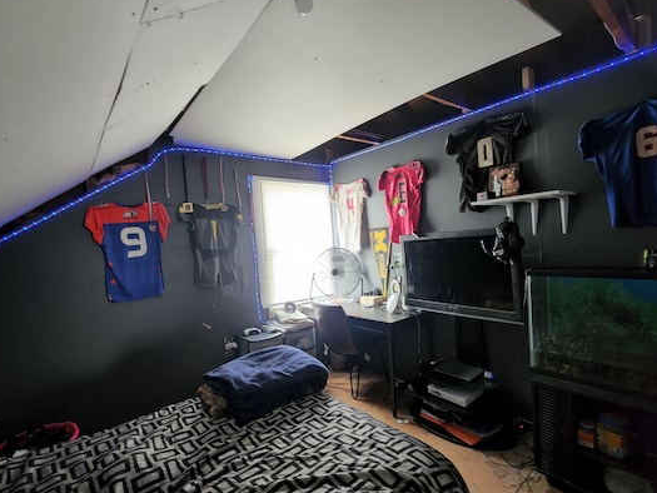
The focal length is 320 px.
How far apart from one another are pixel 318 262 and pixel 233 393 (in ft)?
6.72

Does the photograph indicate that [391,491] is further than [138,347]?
No

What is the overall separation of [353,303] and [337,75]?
2.12 m

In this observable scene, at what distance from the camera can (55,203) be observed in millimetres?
2296

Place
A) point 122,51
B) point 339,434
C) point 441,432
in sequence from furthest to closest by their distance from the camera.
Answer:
point 441,432
point 339,434
point 122,51

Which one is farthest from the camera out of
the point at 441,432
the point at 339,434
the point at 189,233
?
the point at 189,233

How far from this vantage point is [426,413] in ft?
7.83

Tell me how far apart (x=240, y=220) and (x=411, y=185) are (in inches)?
65.1

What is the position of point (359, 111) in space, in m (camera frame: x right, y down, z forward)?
(0.23, -1.02, 2.50)

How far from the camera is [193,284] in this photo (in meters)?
2.88

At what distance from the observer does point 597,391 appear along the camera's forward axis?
1.61 m

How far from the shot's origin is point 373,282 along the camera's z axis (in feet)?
11.3

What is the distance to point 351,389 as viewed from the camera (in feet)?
9.97

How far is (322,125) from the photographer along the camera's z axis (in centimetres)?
270

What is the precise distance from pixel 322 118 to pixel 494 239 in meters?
1.54

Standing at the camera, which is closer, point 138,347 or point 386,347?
point 138,347

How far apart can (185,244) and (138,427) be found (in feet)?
5.55

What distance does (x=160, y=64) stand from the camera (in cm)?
119

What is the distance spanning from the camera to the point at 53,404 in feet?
7.12

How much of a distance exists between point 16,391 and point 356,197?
10.3 feet

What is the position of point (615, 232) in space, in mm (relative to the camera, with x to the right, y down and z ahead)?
(1687, -79, 1934)

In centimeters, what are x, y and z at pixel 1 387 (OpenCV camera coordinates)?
(-215, 93, 202)
